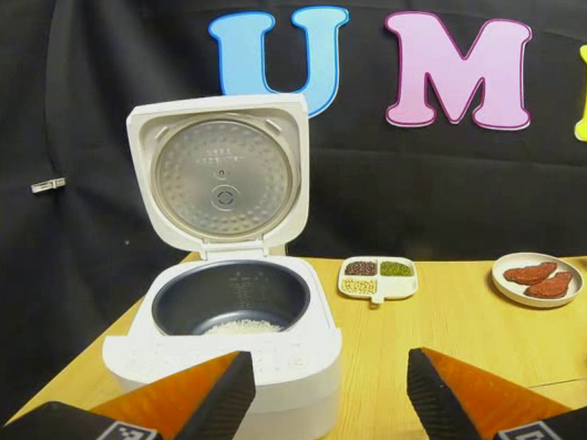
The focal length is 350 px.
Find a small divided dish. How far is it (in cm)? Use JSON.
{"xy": [377, 278], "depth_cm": 69.3}
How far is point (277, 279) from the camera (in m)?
0.486
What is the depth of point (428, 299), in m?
0.621
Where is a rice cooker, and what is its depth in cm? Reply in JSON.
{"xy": [230, 343], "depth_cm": 28.0}
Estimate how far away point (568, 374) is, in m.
0.364
